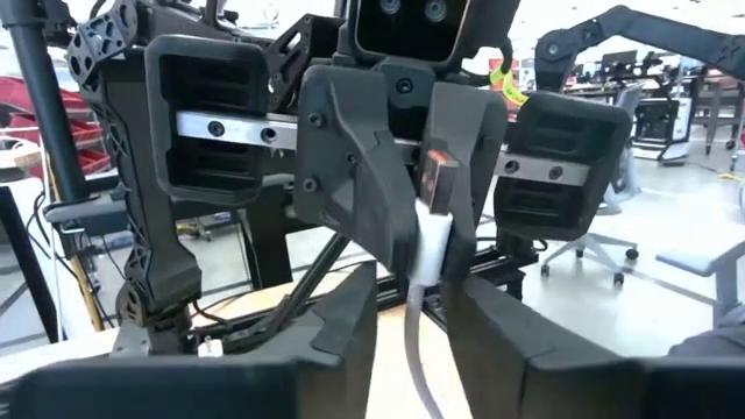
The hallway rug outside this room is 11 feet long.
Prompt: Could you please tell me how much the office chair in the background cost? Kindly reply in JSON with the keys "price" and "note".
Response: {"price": null, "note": "The photo can't show what the chair cost."}

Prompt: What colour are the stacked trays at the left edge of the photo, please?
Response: Red.

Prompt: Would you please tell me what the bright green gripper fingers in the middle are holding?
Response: The fingers are black, holding a white-sleeved cable end.

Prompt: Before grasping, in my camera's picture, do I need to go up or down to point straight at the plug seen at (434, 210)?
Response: Up

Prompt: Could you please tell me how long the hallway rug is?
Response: 11 feet.

